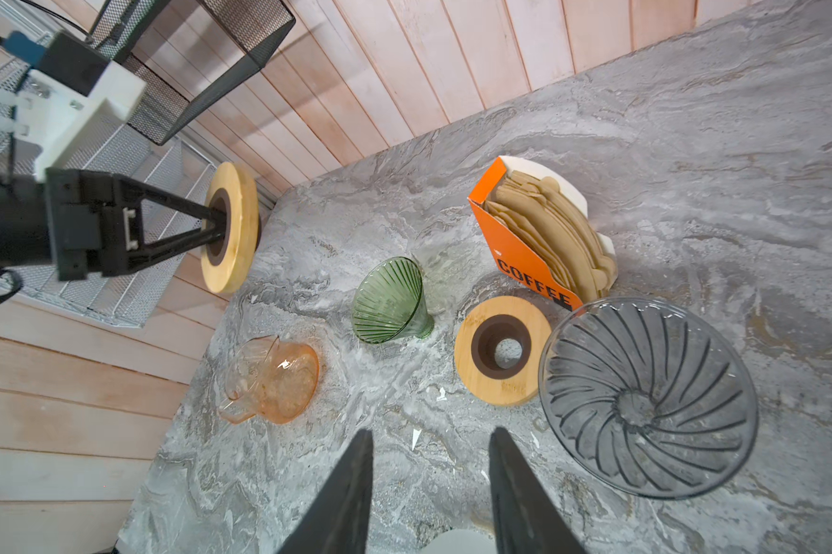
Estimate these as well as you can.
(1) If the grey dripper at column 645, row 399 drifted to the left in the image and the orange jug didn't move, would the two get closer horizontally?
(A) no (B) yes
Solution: B
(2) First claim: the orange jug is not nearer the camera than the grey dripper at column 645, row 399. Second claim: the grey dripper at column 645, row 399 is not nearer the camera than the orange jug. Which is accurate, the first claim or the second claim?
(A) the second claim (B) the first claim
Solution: B
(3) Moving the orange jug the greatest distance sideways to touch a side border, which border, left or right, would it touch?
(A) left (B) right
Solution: B
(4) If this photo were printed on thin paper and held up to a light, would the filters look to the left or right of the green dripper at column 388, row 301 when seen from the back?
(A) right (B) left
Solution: B
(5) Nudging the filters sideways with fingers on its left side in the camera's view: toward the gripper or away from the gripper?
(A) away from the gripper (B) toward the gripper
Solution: A
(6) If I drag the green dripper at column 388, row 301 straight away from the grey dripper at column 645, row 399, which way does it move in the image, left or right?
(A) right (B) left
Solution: B
